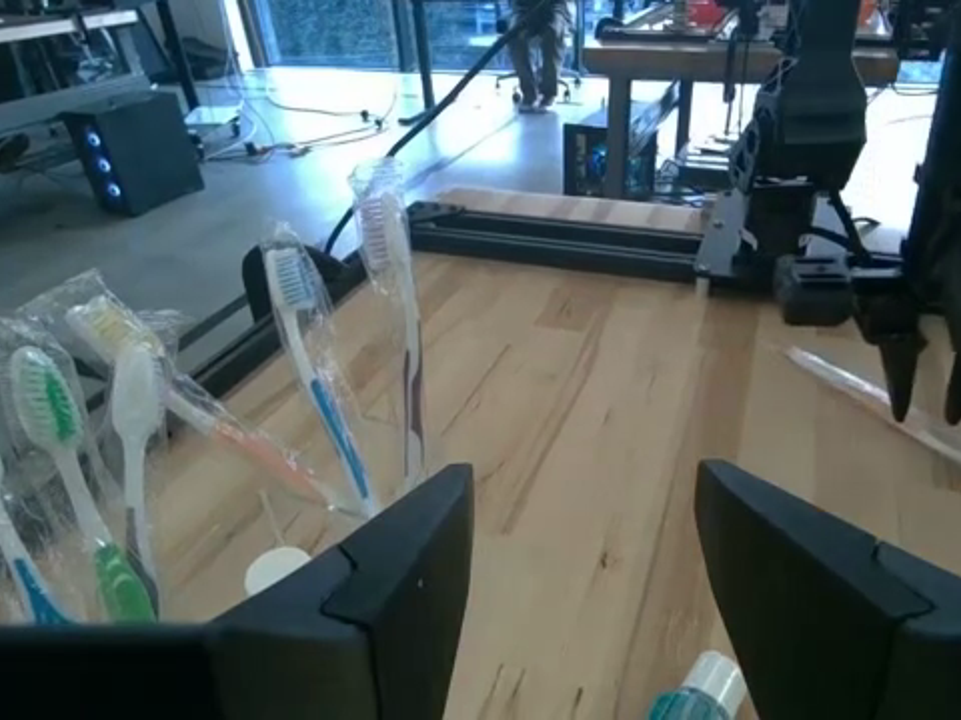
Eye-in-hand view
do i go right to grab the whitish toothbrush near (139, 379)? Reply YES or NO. NO
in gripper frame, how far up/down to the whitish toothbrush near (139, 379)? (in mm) down: 23 mm
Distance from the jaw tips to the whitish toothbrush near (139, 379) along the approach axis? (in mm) 106 mm
